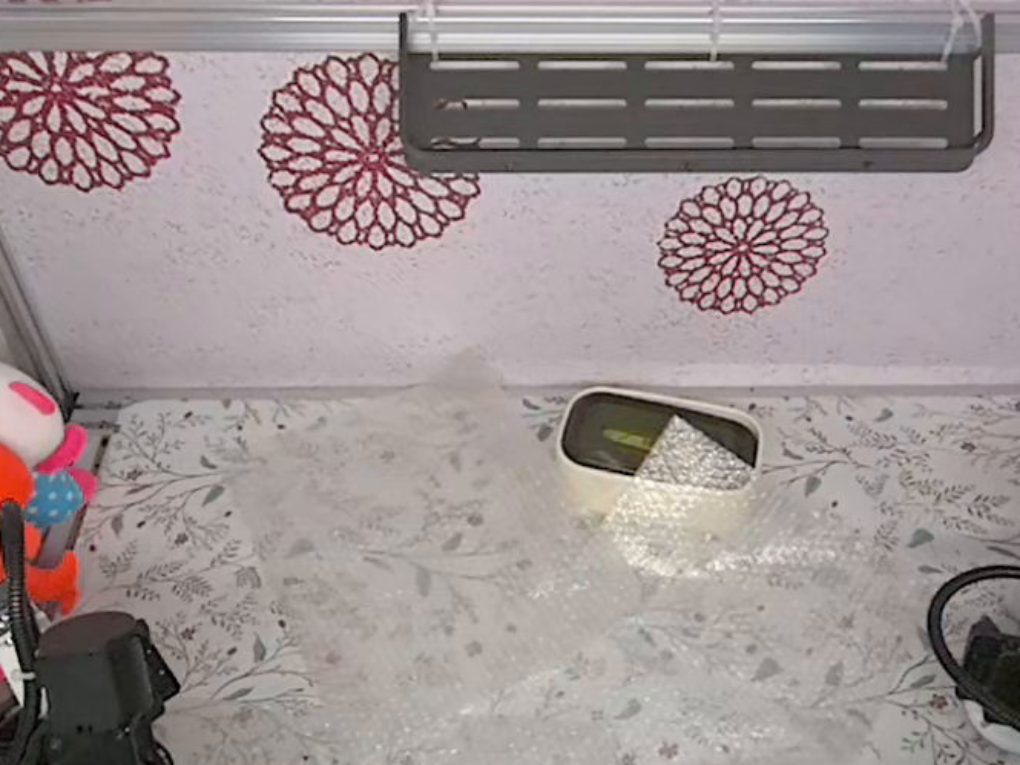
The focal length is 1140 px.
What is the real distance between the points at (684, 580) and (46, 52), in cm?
73.1
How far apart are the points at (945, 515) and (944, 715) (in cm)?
23.2
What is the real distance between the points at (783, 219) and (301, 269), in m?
0.485
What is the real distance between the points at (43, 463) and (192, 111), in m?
0.342
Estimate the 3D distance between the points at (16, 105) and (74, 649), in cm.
59.0
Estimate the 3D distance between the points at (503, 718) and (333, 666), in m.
0.162
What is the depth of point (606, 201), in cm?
111.2
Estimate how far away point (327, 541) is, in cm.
111.3
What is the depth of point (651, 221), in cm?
112.9
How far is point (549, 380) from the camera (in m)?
1.277
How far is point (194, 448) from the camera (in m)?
1.200
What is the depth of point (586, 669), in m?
1.023
